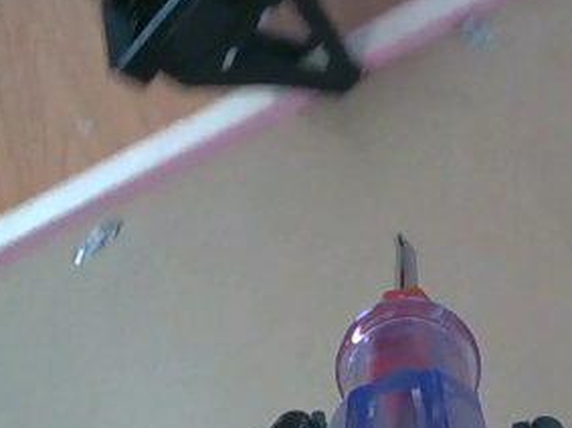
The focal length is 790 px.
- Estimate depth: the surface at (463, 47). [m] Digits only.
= 0.339
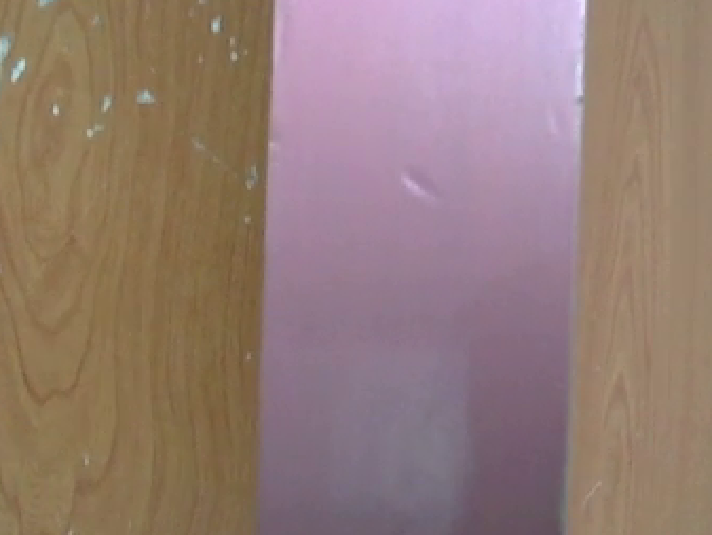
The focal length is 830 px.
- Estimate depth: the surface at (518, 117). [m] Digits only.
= 0.065
